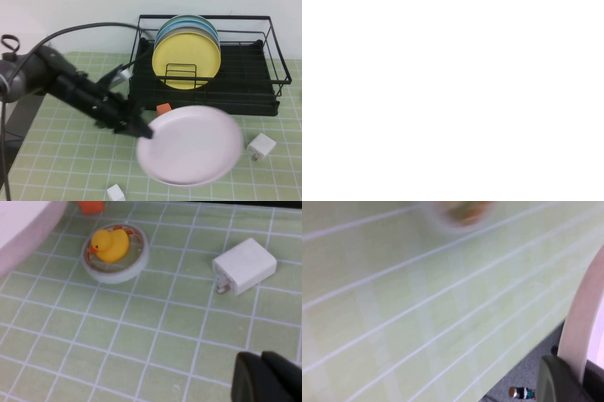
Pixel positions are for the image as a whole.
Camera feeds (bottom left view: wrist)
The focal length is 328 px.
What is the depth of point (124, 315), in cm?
39.5
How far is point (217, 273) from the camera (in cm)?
38.6
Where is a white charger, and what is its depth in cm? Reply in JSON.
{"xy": [245, 266], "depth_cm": 36.2}
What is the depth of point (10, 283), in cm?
46.1
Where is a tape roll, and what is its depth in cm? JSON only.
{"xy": [117, 277], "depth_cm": 41.4}
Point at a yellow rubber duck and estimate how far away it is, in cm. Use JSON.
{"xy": [108, 244], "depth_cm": 41.4}
